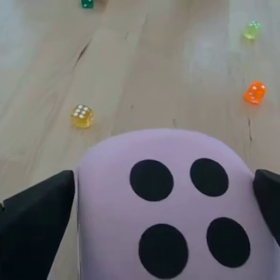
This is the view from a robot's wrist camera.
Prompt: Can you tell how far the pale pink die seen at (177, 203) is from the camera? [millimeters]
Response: Roughly 96 millimeters.

